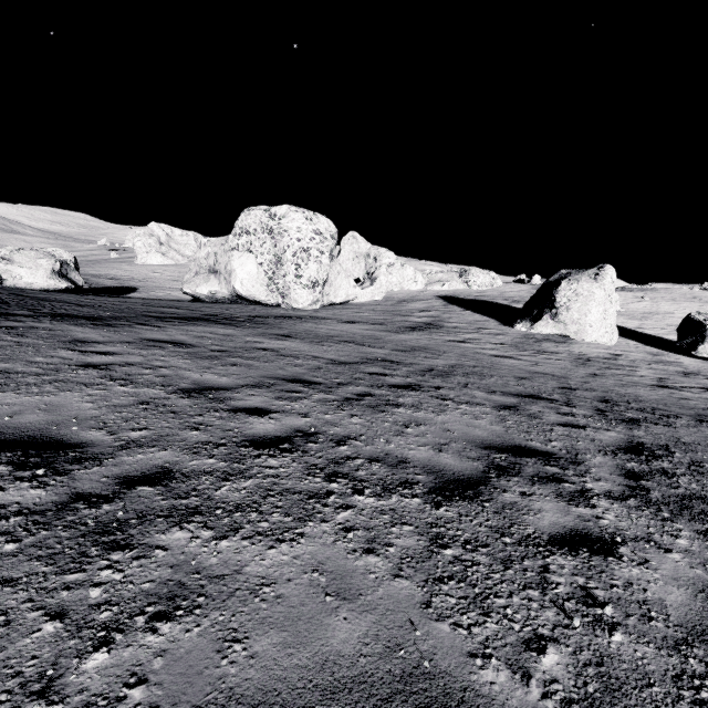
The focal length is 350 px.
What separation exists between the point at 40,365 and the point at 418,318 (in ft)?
72.3

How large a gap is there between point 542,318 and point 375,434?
71.0 ft

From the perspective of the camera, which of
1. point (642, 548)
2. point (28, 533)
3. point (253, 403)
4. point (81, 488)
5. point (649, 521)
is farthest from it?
point (253, 403)

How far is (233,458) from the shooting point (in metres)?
3.70

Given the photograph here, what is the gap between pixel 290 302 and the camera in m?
26.0

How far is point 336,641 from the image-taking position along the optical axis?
193 cm

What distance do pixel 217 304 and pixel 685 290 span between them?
179 ft

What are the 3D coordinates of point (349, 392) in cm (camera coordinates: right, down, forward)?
(-9, 73, 675)

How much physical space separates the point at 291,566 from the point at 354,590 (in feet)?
1.47

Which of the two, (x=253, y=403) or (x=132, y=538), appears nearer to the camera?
(x=132, y=538)

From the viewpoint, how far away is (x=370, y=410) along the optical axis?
19.2 feet

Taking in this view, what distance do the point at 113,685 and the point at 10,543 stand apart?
1326 mm

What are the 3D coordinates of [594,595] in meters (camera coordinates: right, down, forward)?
(1.73, 1.73, 2.54)

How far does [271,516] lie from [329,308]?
2683 centimetres

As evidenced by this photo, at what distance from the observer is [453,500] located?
138 inches

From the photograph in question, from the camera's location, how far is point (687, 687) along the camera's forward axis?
1.96 m

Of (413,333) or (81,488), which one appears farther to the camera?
(413,333)

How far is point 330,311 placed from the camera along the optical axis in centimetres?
2614

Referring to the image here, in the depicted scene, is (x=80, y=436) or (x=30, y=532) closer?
(x=30, y=532)

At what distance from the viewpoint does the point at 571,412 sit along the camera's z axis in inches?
305

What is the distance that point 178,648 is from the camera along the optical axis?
5.84 ft

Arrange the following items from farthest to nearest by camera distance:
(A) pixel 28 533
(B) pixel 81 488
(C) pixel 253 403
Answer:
(C) pixel 253 403
(B) pixel 81 488
(A) pixel 28 533

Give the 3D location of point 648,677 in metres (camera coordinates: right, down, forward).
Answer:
(1.65, 1.82, 1.99)
